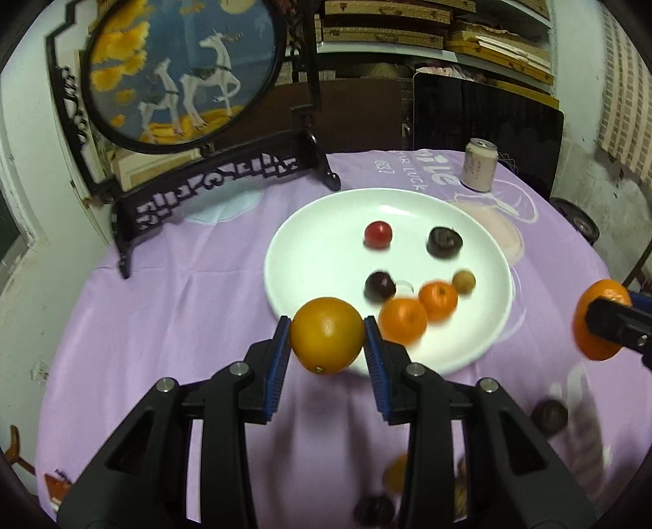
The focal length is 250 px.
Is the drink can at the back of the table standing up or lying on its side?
Standing up
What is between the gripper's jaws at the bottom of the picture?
A round yellow-orange fruit
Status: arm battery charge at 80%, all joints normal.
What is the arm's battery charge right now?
The arm's battery charge is at 80%.
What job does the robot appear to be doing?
Moving fruit to or from a plate
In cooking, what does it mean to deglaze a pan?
Loosening browned bits with liquid
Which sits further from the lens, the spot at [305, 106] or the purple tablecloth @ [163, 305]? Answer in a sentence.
Of the purple tablecloth @ [163, 305] and the spot at [305, 106], the one with the larger depth is the spot at [305, 106].
